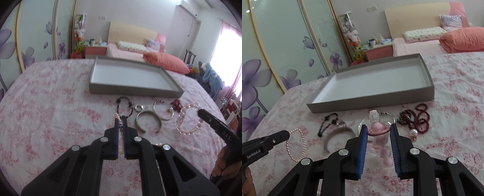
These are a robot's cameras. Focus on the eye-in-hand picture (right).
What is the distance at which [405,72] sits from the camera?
353 millimetres

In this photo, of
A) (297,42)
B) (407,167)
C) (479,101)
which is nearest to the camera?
(407,167)

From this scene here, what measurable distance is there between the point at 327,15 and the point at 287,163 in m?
2.206

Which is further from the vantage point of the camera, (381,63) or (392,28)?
(392,28)

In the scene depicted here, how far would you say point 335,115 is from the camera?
306 mm

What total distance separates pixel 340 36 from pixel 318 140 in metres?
2.252

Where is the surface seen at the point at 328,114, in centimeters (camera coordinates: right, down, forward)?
(-9.0, 4.3, 32.1)

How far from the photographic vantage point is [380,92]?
320 mm

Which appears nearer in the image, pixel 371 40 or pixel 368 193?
pixel 368 193

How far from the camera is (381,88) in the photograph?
33.1 cm

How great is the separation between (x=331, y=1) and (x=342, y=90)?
2.339 metres

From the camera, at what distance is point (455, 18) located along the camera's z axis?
135.1 cm

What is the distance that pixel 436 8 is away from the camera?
144.4cm

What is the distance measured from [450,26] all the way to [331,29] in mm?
1992

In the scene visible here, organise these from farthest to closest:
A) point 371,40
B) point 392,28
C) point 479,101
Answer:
1. point 371,40
2. point 392,28
3. point 479,101

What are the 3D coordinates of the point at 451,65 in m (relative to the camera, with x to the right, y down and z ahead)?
(0.265, -0.100, 0.304)

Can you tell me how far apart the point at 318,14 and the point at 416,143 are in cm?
204.7

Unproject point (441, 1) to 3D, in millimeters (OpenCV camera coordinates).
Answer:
(1294, -1697, 1376)

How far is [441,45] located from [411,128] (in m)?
1.454

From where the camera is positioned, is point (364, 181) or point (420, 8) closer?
point (364, 181)

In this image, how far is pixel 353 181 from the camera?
159 millimetres

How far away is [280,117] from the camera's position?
421 millimetres

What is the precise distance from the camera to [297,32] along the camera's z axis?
3.937 ft
